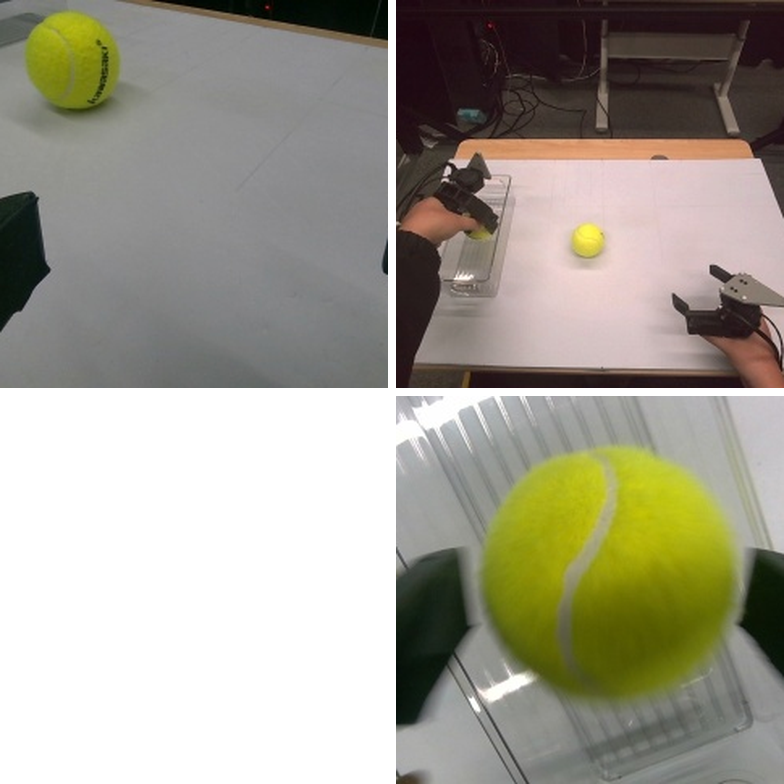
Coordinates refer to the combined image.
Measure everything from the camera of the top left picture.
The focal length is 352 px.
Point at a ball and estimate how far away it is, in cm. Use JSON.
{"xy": [72, 59], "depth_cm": 22.7}
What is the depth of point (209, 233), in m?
0.172
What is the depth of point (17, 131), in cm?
24.5
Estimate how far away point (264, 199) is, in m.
0.190
